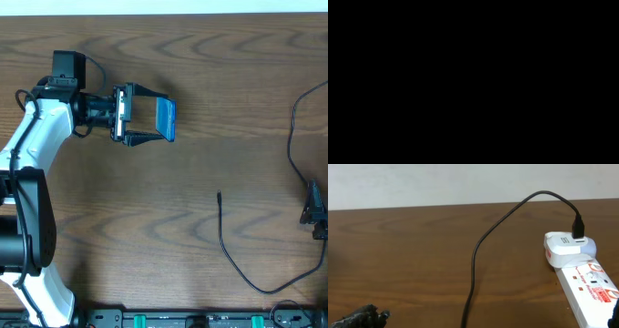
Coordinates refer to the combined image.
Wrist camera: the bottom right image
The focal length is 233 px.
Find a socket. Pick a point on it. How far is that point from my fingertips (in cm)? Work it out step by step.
Where the fingertips would meet: at (488, 325), depth ≈ 9.5 cm
Socket: at (588, 291), depth ≈ 29.8 cm
Ahead = object depth - fingertip depth = 29.8 - 9.5 = 20.3 cm
Right of the fingertips ≈ 12.8 cm
Down from the fingertips ≈ 3.3 cm
Straight-line distance = √(ahead² + right² + down²) = √(20.3² + 12.8² + 3.3²) = 24.2 cm
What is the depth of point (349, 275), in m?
0.39
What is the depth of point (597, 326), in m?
0.26
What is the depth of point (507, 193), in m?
0.61
